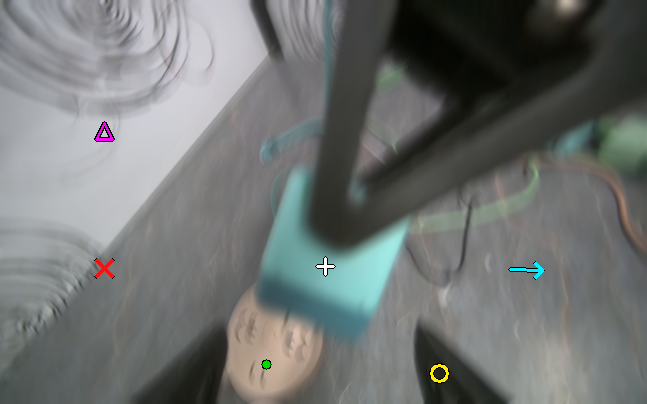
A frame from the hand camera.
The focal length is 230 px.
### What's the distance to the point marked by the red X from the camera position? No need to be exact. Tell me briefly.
Roughly 39cm from the viewpoint.

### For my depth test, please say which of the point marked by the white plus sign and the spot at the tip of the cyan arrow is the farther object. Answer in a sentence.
I'd go with the spot at the tip of the cyan arrow.

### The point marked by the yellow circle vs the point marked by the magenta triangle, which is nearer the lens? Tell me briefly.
the point marked by the yellow circle

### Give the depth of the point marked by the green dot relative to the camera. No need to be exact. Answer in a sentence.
It's roughly 22cm from the lens.

